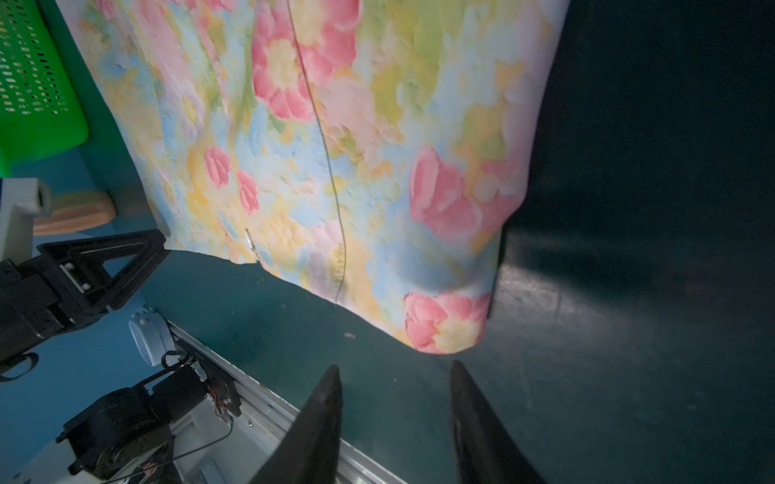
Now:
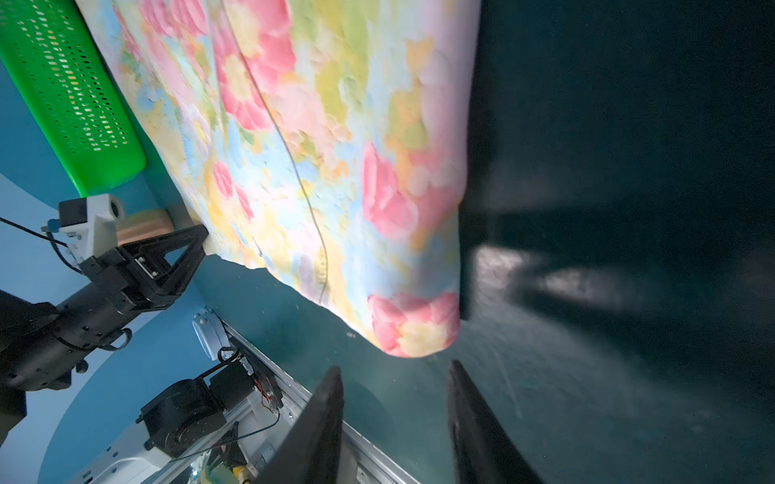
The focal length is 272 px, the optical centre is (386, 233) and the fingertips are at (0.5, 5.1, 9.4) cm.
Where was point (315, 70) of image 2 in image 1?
[374, 70]
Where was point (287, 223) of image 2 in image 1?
[302, 217]
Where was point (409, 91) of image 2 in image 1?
[492, 106]
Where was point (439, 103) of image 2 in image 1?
[520, 120]
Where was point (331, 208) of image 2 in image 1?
[362, 206]
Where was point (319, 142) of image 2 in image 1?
[361, 140]
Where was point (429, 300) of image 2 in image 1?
[472, 299]
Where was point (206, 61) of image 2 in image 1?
[223, 38]
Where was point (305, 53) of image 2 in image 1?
[367, 51]
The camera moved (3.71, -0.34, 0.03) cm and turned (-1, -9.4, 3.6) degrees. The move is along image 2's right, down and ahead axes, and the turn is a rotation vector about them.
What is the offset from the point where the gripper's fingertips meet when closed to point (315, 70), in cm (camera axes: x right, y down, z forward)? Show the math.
In image 1: (374, 70)
Lens distortion: small
With the camera's turn undone = (374, 70) rotated by (1, 9.4, -3.6) degrees = (408, 63)
Parallax in x = 408 - 315 = 93 px
Pixels from centre = 408 - 386 = 22 px
Depth = (focal length * move right - pixels from centre * move ahead) / parallax = (272 * 3.71 - 22 * 0.03) / 93 = (1009.12 - 0.66) / 93 = 1008.46 / 93 = 10.8 cm
Right of the camera ~ -2.9 cm
Down from the camera ~ -6.0 cm
From the fingertips = (right, down, depth) - fingertips = (-2.9, -6.0, 10.8) - (0.5, 5.1, 9.4) = (-3.4, -11.1, 1.4) cm
Between the fingers? no
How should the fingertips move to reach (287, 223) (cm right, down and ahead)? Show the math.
In image 1: (302, 217)
Lens distortion: small
With the camera's turn undone = (302, 217) rotated by (1, 9.4, -3.6) degrees = (348, 217)
Parallax in x = 348 - 287 = 61 px
Pixels from centre = 348 - 386 = -38 px
Depth = (focal length * move right - pixels from centre * move ahead) / parallax = (272 * 3.71 - (-38) * 0.03) / 61 = (1009.12 - (-1.14)) / 61 = 1010.26 / 61 = 16.6 cm
Right of the camera = (x - centre x) * depth / focal length = (287 - 386) * 16.6 / 272 = -6.0 cm
Down from the camera = (y - centre y) * depth / focal length = (223 - 233) * 16.6 / 272 = -0.6 cm
From the fingertips = (right, down, depth) - fingertips = (-6.0, -0.6, 16.6) - (0.5, 5.1, 9.4) = (-6.5, -5.7, 7.2) cm
Between the fingers? no
